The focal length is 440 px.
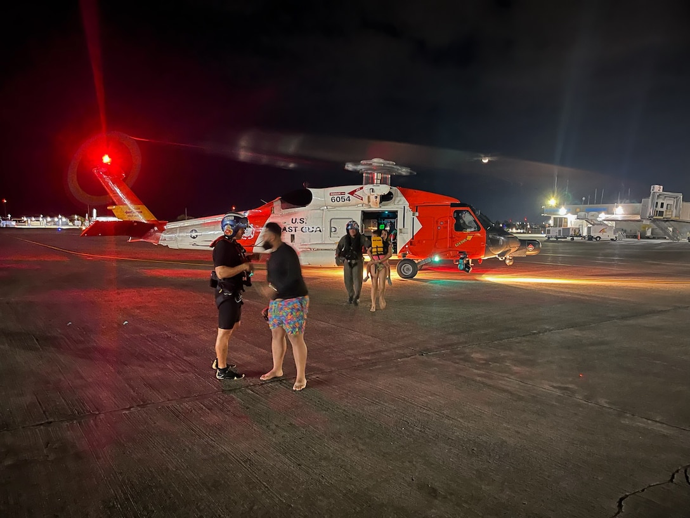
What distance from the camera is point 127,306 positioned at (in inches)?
332

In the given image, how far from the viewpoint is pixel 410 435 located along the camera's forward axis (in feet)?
11.3

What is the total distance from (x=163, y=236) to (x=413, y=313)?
1119 cm

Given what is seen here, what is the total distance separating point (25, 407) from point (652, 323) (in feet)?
28.6

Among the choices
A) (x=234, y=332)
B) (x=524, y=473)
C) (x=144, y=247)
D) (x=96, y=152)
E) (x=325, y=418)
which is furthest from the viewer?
(x=144, y=247)

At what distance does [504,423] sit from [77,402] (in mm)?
3802

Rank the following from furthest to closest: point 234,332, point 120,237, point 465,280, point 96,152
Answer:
1. point 120,237
2. point 96,152
3. point 465,280
4. point 234,332

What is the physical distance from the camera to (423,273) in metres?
14.5

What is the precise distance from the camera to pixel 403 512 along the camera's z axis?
2529 mm

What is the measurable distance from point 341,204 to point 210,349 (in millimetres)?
8405

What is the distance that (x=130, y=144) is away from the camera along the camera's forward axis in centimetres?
1853

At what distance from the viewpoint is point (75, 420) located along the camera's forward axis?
3.64m

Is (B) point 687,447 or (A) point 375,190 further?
(A) point 375,190

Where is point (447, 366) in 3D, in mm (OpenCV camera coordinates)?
(1190, 1249, 5086)

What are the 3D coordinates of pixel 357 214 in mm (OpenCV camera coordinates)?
(378, -1368, 13391)

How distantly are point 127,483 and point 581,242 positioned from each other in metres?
48.1

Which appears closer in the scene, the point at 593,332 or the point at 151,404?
the point at 151,404

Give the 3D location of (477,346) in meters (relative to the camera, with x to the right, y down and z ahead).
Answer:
(1.79, 1.18, 5.90)

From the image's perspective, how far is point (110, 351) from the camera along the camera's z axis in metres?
5.59

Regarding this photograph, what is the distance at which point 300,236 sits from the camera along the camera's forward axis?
1381cm

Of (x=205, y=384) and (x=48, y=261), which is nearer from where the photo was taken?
(x=205, y=384)

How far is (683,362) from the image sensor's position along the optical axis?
17.5ft

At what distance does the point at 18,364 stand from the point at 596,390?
635cm
